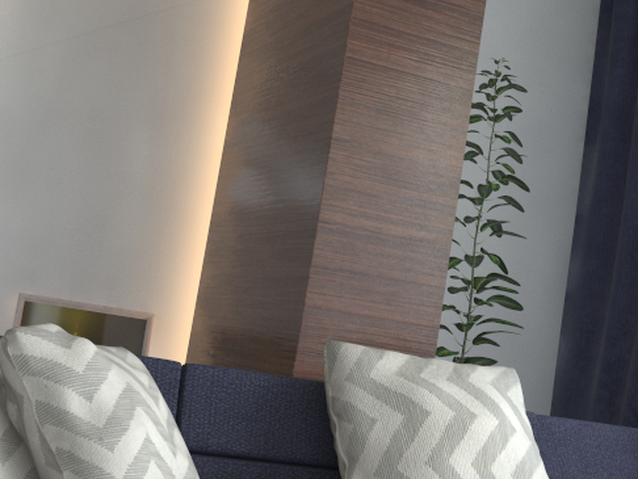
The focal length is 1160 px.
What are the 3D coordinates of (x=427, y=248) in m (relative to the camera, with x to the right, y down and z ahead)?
(0.33, 0.03, 3.55)

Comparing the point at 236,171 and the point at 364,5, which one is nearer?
the point at 364,5

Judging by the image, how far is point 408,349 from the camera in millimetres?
3521

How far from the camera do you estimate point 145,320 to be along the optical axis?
173 inches

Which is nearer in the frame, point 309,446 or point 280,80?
point 309,446

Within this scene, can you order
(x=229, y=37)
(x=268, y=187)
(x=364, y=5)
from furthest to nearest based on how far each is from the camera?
1. (x=229, y=37)
2. (x=268, y=187)
3. (x=364, y=5)

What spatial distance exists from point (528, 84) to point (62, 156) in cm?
199

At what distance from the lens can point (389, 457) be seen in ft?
7.06

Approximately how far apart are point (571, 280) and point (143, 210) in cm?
185

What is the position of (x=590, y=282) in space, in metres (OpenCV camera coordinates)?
(1.14, 0.18, 4.84)

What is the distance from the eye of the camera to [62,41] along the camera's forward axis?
4288mm

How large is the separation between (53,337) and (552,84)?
139 inches

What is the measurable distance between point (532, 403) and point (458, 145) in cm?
171

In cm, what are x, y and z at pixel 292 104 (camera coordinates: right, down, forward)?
(-9, -44, 379)

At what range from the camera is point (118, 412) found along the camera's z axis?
1873 millimetres

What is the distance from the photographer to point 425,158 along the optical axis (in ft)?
11.7

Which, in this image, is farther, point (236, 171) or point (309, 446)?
point (236, 171)

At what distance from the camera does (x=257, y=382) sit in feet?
7.60

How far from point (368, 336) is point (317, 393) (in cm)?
111

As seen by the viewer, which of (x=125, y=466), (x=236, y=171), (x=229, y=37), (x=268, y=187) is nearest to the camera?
(x=125, y=466)

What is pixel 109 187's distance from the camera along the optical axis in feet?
14.3

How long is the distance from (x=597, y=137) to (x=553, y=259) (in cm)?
56

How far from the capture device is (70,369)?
6.07 ft
